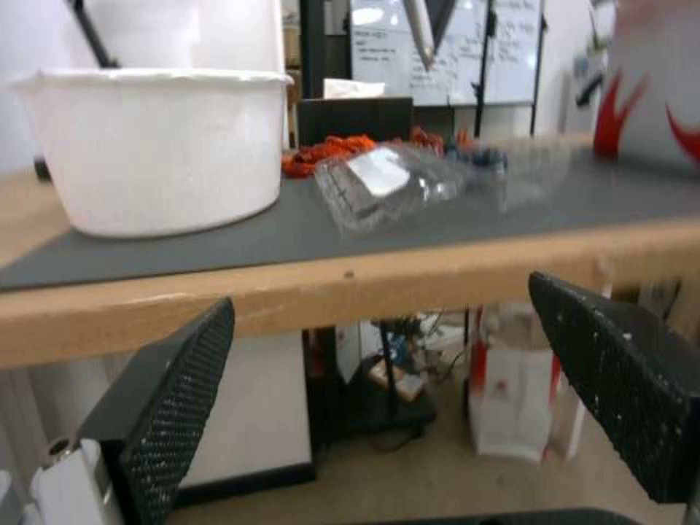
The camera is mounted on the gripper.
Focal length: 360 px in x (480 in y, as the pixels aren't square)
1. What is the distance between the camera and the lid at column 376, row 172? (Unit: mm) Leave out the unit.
322
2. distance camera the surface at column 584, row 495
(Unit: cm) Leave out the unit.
103.1
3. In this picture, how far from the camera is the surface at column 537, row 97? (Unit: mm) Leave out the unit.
2776
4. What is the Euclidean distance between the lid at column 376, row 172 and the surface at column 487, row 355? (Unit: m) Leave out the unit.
0.887
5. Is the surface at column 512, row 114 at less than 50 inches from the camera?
no
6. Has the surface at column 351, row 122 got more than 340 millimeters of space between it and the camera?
yes
